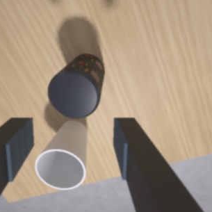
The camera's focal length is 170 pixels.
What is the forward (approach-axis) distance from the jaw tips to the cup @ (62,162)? 18.1 centimeters.
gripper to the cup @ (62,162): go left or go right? Left.
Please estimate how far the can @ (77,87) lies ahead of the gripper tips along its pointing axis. 8.3 centimeters.
